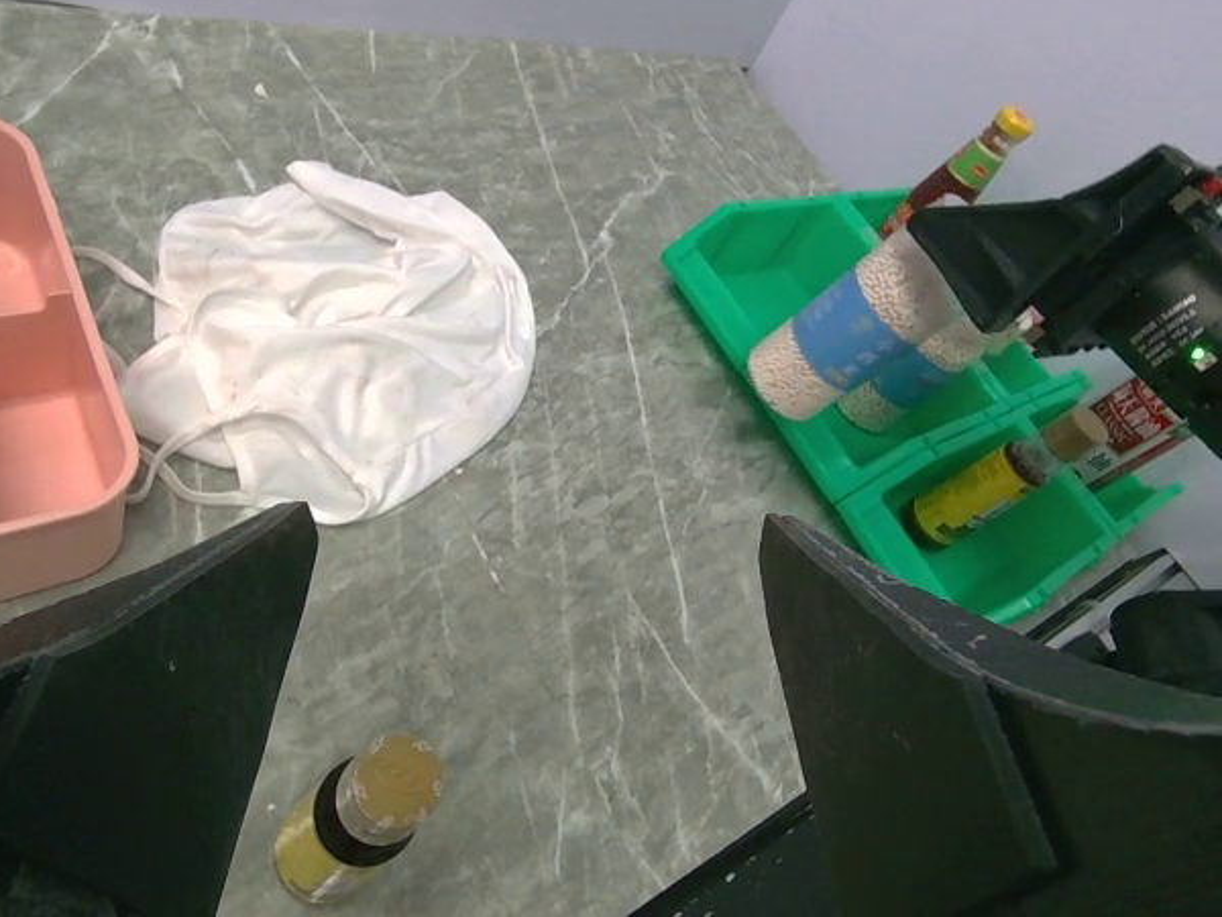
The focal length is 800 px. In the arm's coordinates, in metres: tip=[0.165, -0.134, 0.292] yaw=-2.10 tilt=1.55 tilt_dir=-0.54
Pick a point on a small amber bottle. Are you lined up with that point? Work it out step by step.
Small amber bottle: pixel (355, 824)
Where the gripper would land if lowered vertically: (381, 730)
Gap right in the image ≈ -0.002 m
Gap up in the image ≈ -0.024 m
Image right, in the arm's axes = (cos(yaw), sin(yaw)) = (cos(-2.10), sin(-2.10)) = (-0.505, -0.863)
Image up, in the arm's axes = (-sin(yaw), cos(yaw)) = (0.863, -0.505)
Move = gap right * image right + gap up * image up = -0.002 * (-0.505, -0.863) + (-0.024) * (0.863, -0.505) = (-0.020, 0.014) m
New position = tip + move = (0.165, -0.134) + (-0.020, 0.014) = (0.145, -0.120) m
Distance to move = sqrt((-0.020)^2 + 0.014^2) = 0.024 m
Lined up (within 0.02 m)? 0.024 >= 0.02, so no
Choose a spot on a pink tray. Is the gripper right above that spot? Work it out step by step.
Pink tray: pixel (25, 428)
Where the gripper would land if lowered vertically: (381, 730)
Gap right in the image ≈ -0.176 m
Gap up in the image ≈ 0.167 m
Image right, in the arm's axes = (cos(yaw), sin(yaw)) = (cos(-2.10), sin(-2.10)) = (-0.505, -0.863)
Image up, in the arm's axes = (-sin(yaw), cos(yaw)) = (0.863, -0.505)
Move = gap right * image right + gap up * image up = -0.176 * (-0.505, -0.863) + 0.167 * (0.863, -0.505) = (0.233, 0.068) m
New position = tip + move = (0.165, -0.134) + (0.233, 0.068) = (0.398, -0.066) m
Distance to move = sqrt(0.233^2 + 0.068^2) = 0.243 m
Lined up (within 0.02 m)? 0.243 >= 0.02, so no
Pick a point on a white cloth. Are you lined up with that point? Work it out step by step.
White cloth: pixel (341, 351)
Where the gripper would land if lowered vertically: (381, 730)
Gap right in the image ≈ -0.037 m
Gap up in the image ≈ 0.246 m
Image right, in the arm's axes = (cos(yaw), sin(yaw)) = (cos(-2.10), sin(-2.10)) = (-0.505, -0.863)
Image up, in the arm's axes = (-sin(yaw), cos(yaw)) = (0.863, -0.505)
Move = gap right * image right + gap up * image up = -0.037 * (-0.505, -0.863) + 0.246 * (0.863, -0.505) = (0.231, -0.092) m
New position = tip + move = (0.165, -0.134) + (0.231, -0.092) = (0.396, -0.226) m
Distance to move = sqrt(0.231^2 + (-0.092)^2) = 0.249 m
Lined up (within 0.02 m)? 0.249 >= 0.02, so no
